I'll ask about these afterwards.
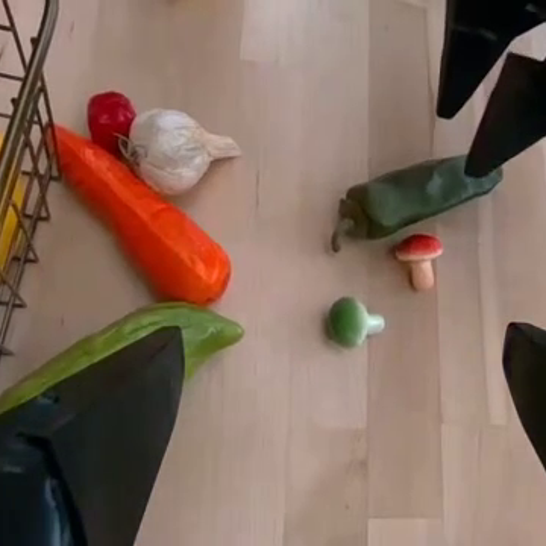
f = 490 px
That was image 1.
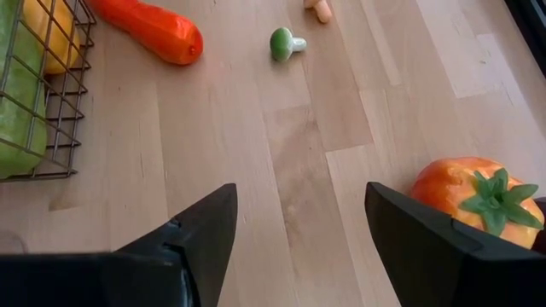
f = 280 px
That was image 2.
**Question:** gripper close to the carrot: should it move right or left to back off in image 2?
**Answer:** Right.

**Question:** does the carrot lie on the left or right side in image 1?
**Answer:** Left.

